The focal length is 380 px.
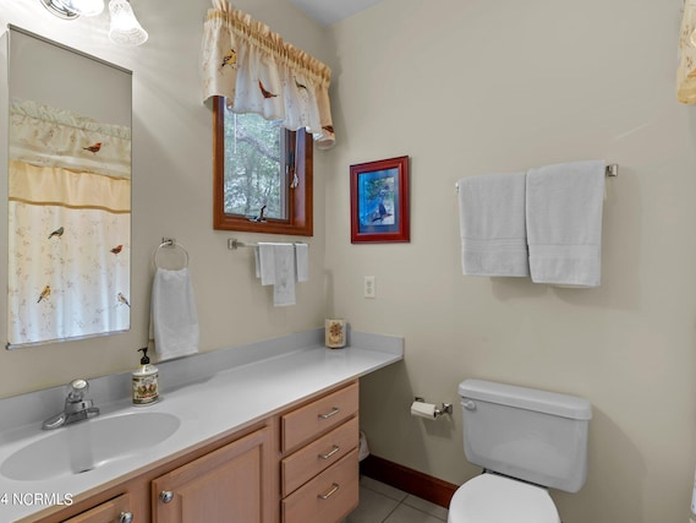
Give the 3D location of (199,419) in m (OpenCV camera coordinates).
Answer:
(-0.47, 0.50, 1.20)

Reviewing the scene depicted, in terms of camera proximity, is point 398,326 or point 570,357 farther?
point 398,326

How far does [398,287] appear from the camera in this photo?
201cm

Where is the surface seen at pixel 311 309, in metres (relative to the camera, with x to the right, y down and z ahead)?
(-0.21, 0.28, 2.20)

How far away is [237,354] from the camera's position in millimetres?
1776

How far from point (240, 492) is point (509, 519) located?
86 cm

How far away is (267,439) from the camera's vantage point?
1268mm

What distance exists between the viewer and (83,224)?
1281 millimetres

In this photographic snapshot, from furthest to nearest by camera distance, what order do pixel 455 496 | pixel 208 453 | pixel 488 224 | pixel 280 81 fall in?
pixel 280 81 > pixel 488 224 > pixel 455 496 > pixel 208 453

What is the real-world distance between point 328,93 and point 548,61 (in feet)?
3.85

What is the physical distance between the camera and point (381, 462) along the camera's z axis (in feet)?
6.90

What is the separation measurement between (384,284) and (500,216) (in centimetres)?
72

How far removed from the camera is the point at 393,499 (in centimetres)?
195

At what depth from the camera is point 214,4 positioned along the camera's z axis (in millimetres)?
1635

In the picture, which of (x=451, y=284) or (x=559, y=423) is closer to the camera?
(x=559, y=423)

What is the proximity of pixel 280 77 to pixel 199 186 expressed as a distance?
2.40ft

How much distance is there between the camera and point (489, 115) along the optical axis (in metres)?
1.73

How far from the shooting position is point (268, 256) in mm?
1842

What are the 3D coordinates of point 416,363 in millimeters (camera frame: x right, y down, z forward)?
(357, 527, 1961)

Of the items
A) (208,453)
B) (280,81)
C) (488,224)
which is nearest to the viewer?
(208,453)

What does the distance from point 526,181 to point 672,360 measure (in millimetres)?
838

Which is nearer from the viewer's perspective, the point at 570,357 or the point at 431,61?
the point at 570,357

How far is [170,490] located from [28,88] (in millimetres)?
1239
